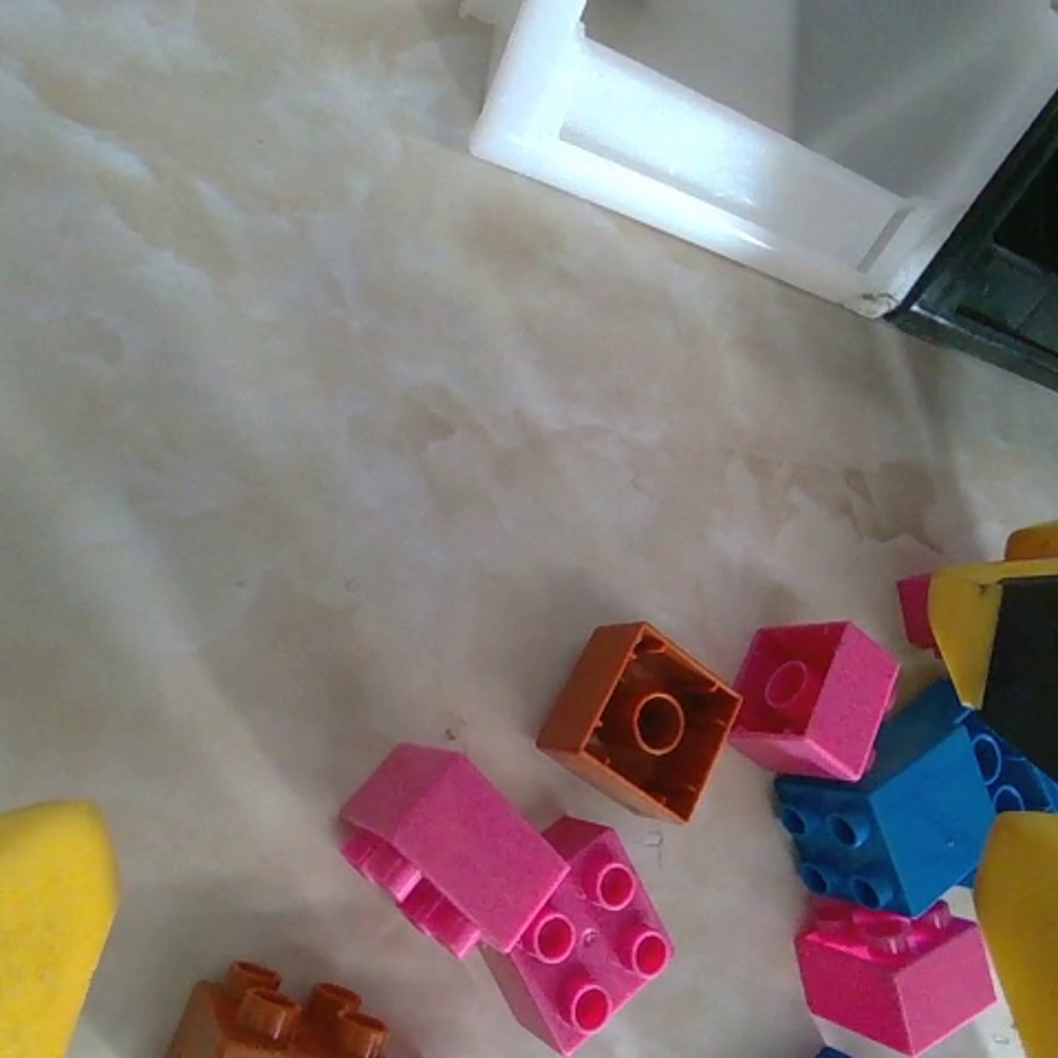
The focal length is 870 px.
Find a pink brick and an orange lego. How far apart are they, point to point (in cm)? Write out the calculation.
Pink brick: pixel (437, 838), depth: about 14.8 cm
Orange lego: pixel (638, 721), depth: about 19.2 cm
Gap across the image: about 4.1 cm
Depth gap = 19.2 - 14.8 = 4.4 cm
Straight-line distance = sqrt(gap across the image^2 + depth gap^2) = sqrt(4.1^2 + 4.4^2) = 6.0 cm
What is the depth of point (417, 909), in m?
0.158
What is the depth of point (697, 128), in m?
0.192
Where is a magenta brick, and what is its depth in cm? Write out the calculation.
Location: (594, 946)
Edges: (506, 995), (633, 873)
Span in the image = sqrt((633 - 506)^2 + (995 - 873)^2) = 176 px
Actual span: about 3.5 cm
Distance from the camera = focal length * actual span / span in the image = 870 * 3.5 / 176 = 17.3 cm
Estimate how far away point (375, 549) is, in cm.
18.3
